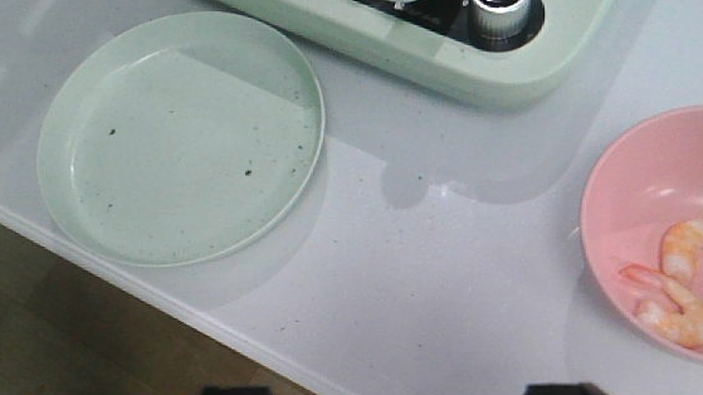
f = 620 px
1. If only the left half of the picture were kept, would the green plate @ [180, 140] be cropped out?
no
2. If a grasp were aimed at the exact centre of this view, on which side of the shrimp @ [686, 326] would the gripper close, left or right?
left
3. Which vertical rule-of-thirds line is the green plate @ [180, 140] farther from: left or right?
right
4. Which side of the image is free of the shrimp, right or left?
left
